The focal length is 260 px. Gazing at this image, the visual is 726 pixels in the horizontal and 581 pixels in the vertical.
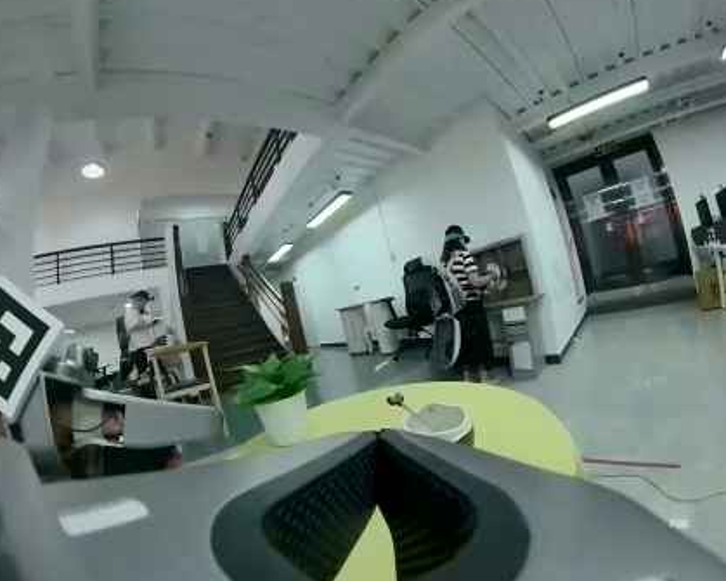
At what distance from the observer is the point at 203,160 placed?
6702 mm

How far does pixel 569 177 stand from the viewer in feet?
10.788

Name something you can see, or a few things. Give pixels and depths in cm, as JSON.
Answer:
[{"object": "spoon", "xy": [399, 401], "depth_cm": 35.3}]

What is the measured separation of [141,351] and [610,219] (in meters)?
6.762

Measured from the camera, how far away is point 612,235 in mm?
2885

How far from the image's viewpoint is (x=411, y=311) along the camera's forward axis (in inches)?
121.63

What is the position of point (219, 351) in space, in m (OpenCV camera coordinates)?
(-2.187, 0.899, 3.652)

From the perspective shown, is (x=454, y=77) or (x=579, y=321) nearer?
(x=454, y=77)

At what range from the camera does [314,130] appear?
2.144 metres

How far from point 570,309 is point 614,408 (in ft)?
5.769

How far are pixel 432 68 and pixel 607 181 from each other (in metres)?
3.213

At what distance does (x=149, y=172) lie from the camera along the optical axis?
599.1 centimetres

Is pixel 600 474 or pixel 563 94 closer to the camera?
pixel 600 474

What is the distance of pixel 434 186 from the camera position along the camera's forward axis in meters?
2.874

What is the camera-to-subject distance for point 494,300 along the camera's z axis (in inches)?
95.02

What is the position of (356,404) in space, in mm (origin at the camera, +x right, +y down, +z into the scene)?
(-19, 283, 613)

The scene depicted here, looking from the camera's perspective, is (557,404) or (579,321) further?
(579,321)

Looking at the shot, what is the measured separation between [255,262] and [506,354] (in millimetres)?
4951
